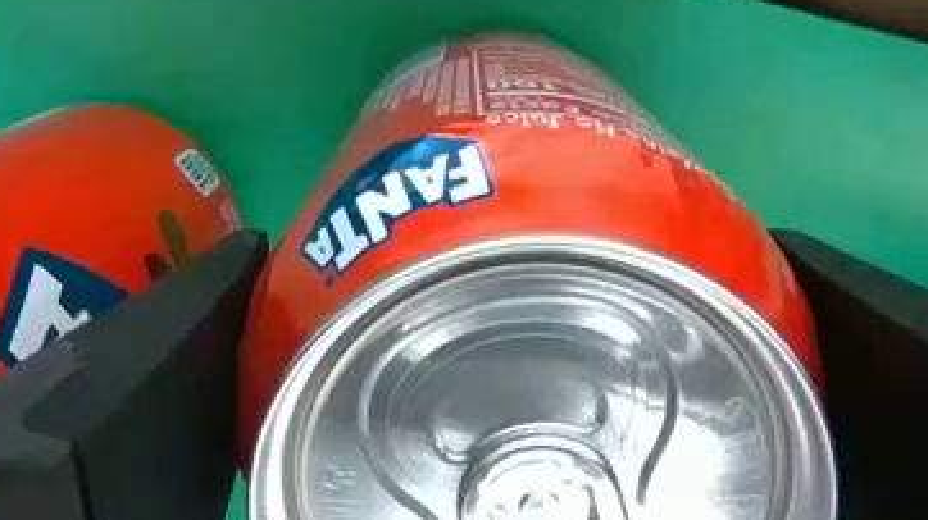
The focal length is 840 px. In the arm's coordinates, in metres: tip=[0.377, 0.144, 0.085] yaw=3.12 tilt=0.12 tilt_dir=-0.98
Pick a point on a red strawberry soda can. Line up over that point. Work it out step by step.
Red strawberry soda can: at (534, 370)
Where the gripper would land: (533, 279)
Gap right in the image: about 0.000 m
Gap up in the image: about 0.007 m, ignoring height (the point only appears below the landing spot because of the viewpoint)
Image right, in the arm's axes = (cos(yaw), sin(yaw)) = (cos(3.12), sin(3.12)) = (-1.000, 0.022)
Image up, in the arm's axes = (-sin(yaw), cos(yaw)) = (-0.022, -1.000)
Move = gap right * image right + gap up * image up = 0.000 * (-1.000, 0.022) + 0.007 * (-0.022, -1.000) = (0.000, -0.007) m
Target = tip + move = (0.377, 0.144) + (0.000, -0.007) = (0.377, 0.137) m
Length of the move = sqrt(0.000^2 + (-0.007)^2) = 0.007 m
Lined up before the move (within 0.02 m)? 0.007 < 0.02, so yes
